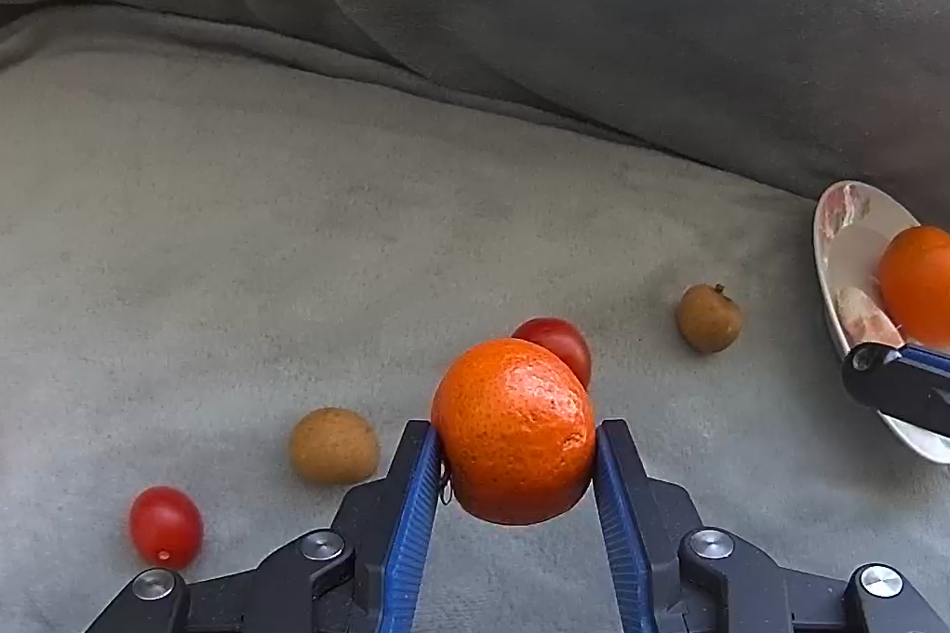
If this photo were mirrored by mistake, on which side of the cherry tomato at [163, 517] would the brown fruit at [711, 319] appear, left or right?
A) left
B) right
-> A)
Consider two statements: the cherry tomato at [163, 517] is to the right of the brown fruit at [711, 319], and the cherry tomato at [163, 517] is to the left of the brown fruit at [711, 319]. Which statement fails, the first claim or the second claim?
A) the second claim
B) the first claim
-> B)
